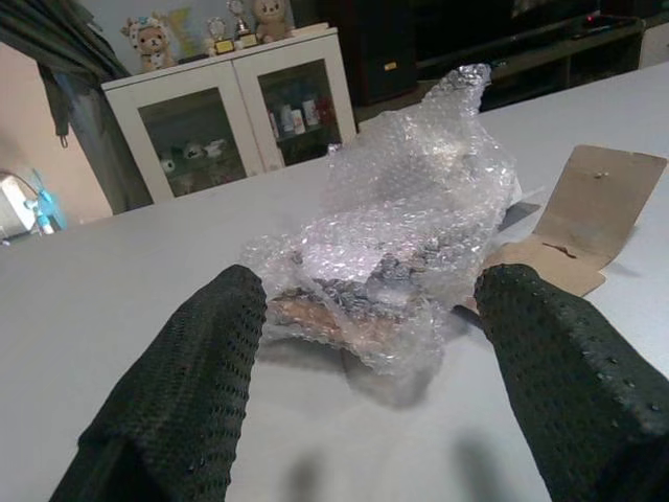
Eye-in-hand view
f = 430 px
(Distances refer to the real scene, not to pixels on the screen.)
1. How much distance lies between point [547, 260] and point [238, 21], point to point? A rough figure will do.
~135 centimeters
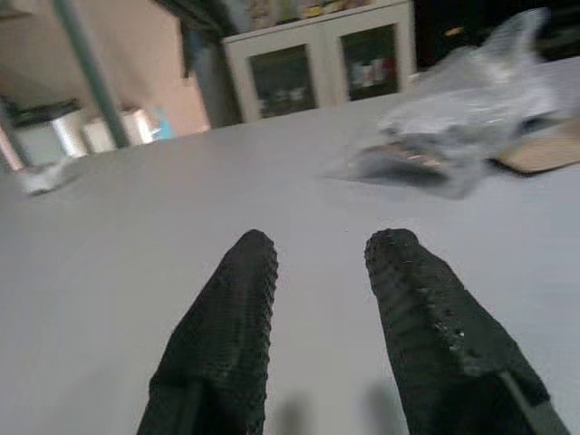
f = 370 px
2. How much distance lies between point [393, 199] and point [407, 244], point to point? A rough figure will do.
~22 centimeters
